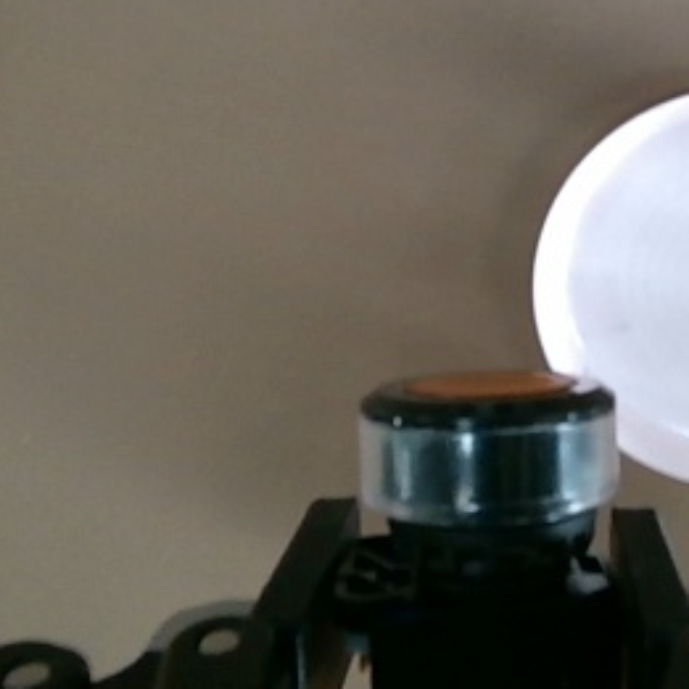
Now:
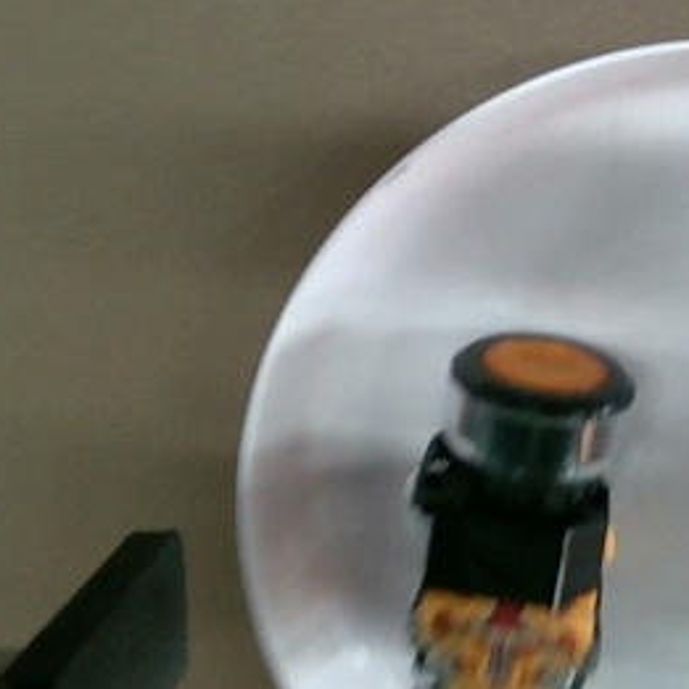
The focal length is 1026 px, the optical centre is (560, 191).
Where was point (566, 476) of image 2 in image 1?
moved
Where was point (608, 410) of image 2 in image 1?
moved
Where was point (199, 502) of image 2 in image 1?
[508, 218]
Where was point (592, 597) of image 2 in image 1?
moved
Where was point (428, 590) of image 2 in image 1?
moved
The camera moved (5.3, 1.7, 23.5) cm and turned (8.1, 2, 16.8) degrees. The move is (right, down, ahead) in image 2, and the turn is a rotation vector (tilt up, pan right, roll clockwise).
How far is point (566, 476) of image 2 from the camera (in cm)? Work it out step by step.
Match in image 1: it moved, so can't triangulate
Depth ≈ 18.5 cm
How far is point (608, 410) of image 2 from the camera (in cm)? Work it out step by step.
Match in image 1: it moved, so can't triangulate
Depth ≈ 18.5 cm
